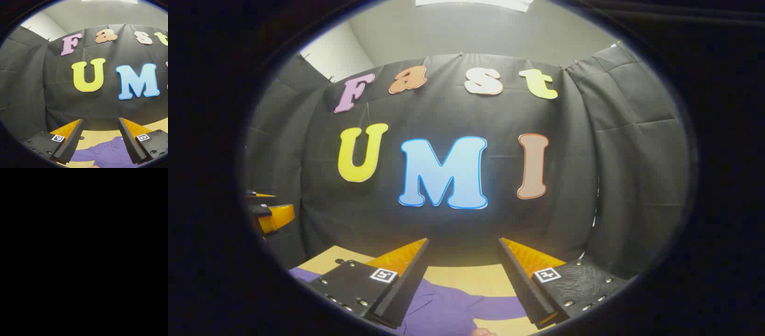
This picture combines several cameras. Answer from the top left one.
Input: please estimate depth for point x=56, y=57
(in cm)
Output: About 55.6 cm
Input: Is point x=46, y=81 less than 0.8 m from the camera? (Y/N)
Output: Y
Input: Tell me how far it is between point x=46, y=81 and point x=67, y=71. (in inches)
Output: About 8.7 in
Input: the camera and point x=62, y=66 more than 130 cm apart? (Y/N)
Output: N
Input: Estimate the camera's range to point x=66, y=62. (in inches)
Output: About 20.5 in
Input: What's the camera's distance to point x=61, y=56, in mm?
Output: About 539 mm
